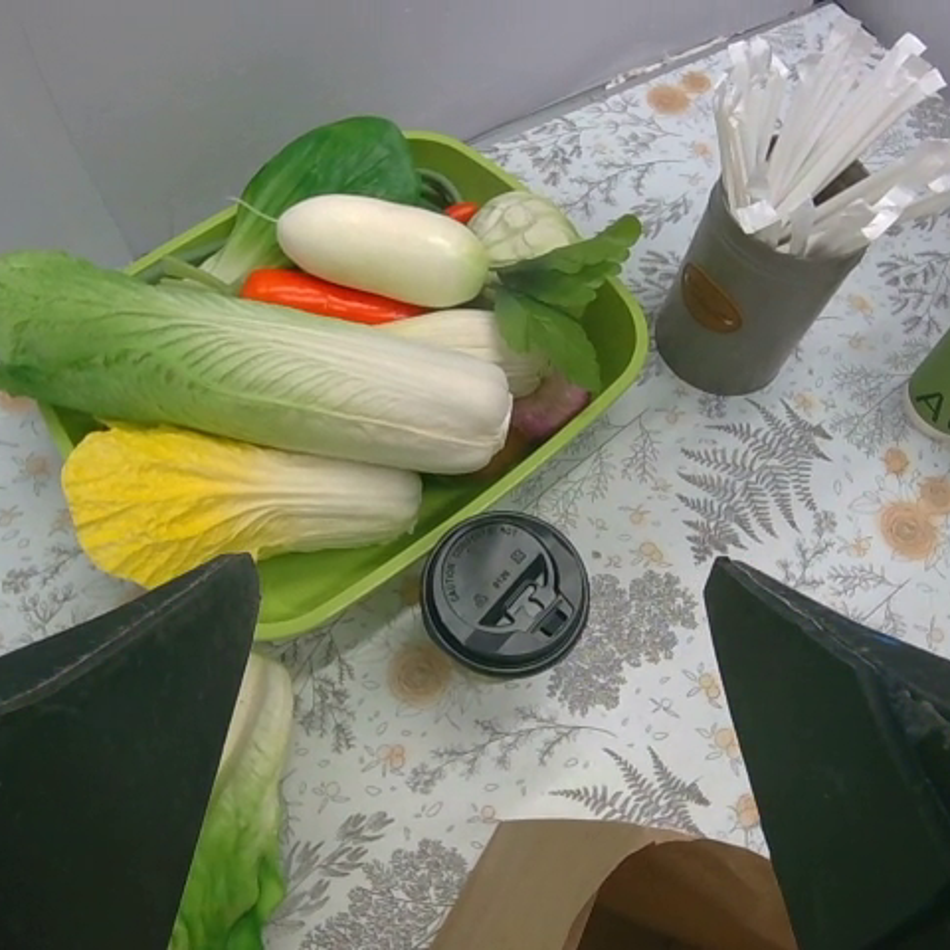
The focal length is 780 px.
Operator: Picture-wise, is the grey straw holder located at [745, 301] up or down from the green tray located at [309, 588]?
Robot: Up
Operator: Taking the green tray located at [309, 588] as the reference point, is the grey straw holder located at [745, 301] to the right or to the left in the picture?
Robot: Right
